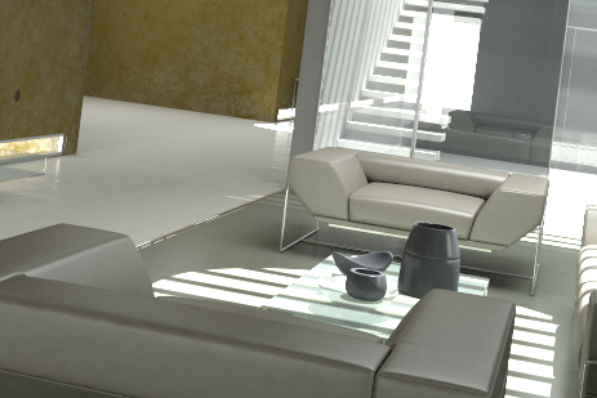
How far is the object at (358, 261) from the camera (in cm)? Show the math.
Endpoints: (333, 261), (391, 260)
Real span ≈ 26.7 cm
Span in the image = √((391 - 333)² + (261 - 260)²) = 58 px
Focal length ≈ 1140 px
Depth = focal length × real span / span in the image = 1140 × 26.7 / 58 = 524.8 cm
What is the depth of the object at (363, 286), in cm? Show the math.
Endpoints: (345, 284), (386, 284)
Real span ≈ 17.6 cm
Span in the image = 386 - 345 = 41 px
Depth = focal length × real span / span in the image = 1140 × 17.6 / 41 = 489.4 cm
